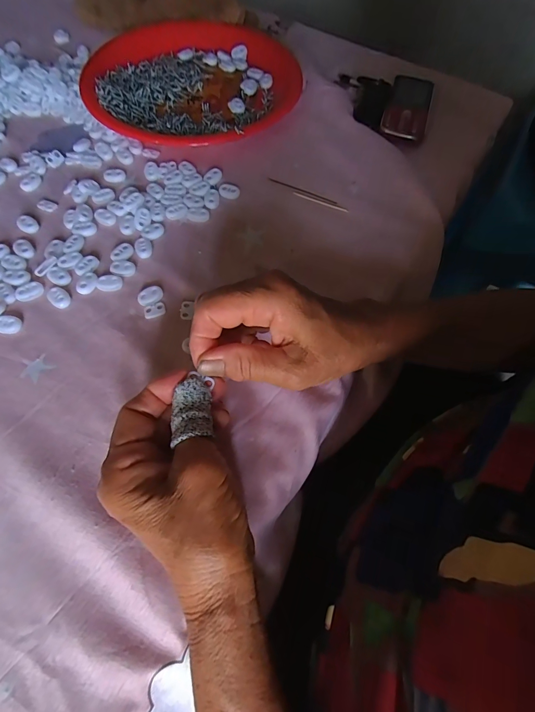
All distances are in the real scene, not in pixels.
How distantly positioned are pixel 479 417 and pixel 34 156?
0.490 m

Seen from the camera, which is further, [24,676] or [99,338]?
[99,338]

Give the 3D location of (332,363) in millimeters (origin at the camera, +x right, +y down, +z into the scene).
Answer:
(41, 5, 223)

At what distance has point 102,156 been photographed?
382mm

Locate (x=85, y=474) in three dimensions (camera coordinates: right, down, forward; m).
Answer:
(-0.126, 0.082, 0.245)

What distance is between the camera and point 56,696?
195 mm

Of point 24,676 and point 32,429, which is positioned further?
point 32,429

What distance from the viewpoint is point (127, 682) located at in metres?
0.198

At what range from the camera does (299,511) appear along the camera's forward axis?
0.275 metres

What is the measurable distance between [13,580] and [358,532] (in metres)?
0.216

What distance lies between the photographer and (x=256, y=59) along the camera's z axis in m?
0.470

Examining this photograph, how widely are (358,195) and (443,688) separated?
383 millimetres

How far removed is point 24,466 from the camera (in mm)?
244

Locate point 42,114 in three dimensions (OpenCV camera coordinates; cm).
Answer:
(-26.3, -28.3, 41.4)

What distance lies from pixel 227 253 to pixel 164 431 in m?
0.190

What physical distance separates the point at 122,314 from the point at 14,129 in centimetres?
28.8

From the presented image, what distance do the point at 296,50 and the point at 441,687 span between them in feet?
2.151

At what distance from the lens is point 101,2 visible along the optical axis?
1.587 feet

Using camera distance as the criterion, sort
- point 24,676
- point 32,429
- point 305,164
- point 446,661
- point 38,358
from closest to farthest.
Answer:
point 446,661 < point 24,676 < point 32,429 < point 38,358 < point 305,164

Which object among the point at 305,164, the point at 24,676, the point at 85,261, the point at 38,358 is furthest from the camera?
the point at 305,164

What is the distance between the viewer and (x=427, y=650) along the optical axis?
142mm

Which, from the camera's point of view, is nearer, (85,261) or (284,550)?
(284,550)

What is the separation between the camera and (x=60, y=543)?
226 mm
